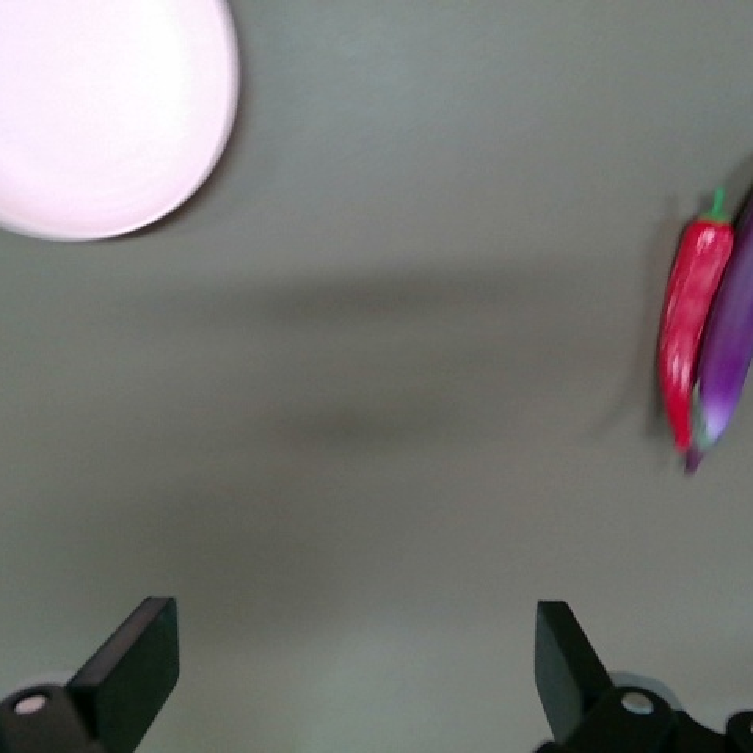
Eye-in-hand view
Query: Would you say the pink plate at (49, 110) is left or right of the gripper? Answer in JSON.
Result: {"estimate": "left"}
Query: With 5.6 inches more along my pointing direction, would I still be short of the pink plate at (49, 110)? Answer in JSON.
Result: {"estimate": true}
